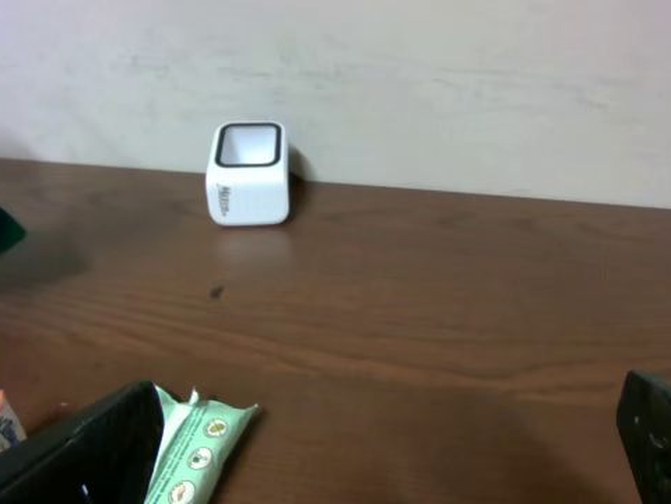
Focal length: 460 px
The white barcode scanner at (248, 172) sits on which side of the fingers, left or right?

Left.

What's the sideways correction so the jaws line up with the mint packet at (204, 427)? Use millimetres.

Left 100 mm.

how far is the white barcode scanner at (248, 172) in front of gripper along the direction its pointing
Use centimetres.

About 40.4 cm.

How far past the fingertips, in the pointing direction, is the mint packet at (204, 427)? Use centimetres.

About 11.7 cm.

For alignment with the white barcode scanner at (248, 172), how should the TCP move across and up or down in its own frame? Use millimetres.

Left 146 mm / down 56 mm.

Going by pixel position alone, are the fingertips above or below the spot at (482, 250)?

Below.

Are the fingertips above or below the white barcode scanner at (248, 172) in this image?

Below.

